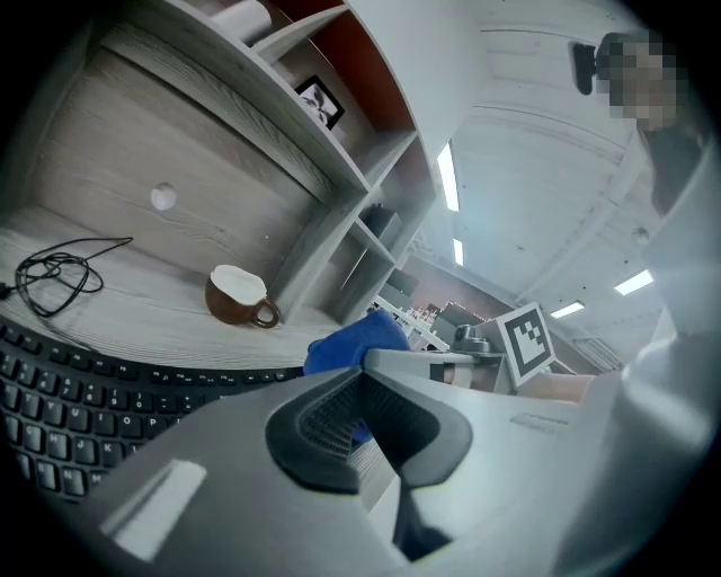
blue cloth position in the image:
column 352, row 339
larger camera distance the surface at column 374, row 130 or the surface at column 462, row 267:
the surface at column 462, row 267
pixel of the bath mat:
not in the image
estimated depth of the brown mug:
8.7 inches
